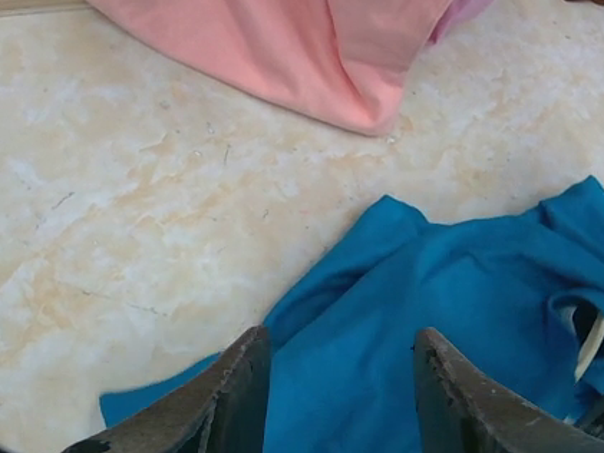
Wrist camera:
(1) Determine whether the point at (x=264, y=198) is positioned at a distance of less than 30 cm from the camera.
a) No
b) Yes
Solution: a) No
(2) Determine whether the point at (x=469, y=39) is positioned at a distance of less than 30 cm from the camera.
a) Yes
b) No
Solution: b) No
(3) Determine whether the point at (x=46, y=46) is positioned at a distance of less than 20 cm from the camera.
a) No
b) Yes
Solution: a) No
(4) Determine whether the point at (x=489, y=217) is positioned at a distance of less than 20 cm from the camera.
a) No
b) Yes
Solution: a) No
